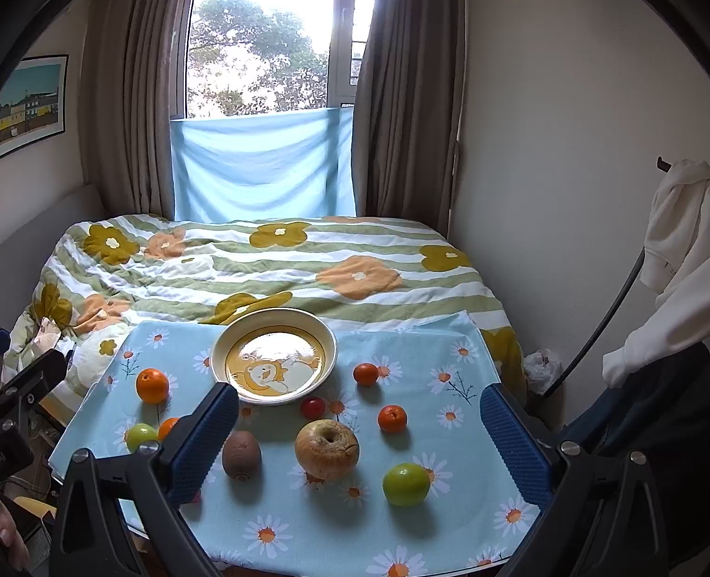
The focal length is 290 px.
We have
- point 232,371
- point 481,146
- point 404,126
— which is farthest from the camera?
point 404,126

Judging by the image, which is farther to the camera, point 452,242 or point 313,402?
point 452,242

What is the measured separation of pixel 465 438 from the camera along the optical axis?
12.95 inches

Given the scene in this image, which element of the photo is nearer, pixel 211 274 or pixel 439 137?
pixel 211 274

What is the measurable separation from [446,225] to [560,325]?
3.097 feet

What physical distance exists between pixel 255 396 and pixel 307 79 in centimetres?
162.9

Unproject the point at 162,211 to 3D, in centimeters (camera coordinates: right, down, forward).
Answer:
(-117.8, -49.4, 143.0)

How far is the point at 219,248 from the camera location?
1107 millimetres

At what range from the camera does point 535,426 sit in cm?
7.6

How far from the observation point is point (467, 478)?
0.914ft

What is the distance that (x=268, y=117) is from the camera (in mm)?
1344

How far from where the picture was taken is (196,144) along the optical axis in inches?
52.37

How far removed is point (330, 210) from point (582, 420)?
5.281 feet

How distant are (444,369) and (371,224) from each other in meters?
1.004

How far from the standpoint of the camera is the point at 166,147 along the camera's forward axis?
4.029ft

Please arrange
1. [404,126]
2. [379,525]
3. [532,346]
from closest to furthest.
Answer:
[379,525], [532,346], [404,126]

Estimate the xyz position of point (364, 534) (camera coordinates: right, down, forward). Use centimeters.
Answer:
(1.0, 26.4, 22.5)

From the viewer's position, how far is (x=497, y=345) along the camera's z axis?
699mm

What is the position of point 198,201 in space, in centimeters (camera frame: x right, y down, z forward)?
(-95.3, -54.5, 151.3)

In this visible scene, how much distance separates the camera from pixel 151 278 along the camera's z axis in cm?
95.3

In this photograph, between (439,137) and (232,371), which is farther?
(439,137)

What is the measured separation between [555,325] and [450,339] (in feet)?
1.811

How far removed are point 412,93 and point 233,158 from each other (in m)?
1.039
